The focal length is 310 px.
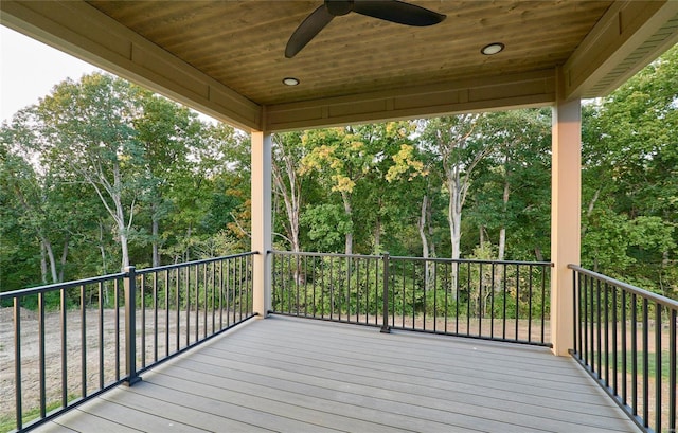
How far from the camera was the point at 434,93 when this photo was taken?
3.34 m

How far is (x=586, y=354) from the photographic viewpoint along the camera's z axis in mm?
2580

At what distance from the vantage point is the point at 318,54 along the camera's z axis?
273 cm

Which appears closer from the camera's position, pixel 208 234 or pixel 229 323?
pixel 229 323

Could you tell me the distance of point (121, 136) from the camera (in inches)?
405

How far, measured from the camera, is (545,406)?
80.7 inches

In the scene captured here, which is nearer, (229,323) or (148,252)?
(229,323)

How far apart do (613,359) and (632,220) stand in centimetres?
860

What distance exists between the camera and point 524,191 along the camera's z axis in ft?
30.9

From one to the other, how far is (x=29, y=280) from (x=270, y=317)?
11.8 meters

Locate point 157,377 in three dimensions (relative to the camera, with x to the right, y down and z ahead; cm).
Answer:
(-145, 129, 244)

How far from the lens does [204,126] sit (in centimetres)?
1167

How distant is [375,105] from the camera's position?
3.56 meters

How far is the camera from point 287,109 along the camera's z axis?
156 inches

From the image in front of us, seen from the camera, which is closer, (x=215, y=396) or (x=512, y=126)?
(x=215, y=396)

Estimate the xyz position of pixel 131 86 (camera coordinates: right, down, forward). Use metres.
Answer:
(-7.38, -4.65, 10.89)

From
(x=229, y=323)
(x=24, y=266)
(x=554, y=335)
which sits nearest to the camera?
(x=554, y=335)

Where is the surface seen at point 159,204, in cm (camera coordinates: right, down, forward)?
(-630, -41, 1073)

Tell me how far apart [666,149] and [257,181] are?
32.7ft

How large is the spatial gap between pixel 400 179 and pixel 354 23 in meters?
7.93

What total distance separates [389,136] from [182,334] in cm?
746

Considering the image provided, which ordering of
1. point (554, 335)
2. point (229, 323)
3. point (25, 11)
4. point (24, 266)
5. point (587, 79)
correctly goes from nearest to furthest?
point (25, 11) < point (587, 79) < point (554, 335) < point (229, 323) < point (24, 266)

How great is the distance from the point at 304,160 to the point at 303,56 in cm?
699
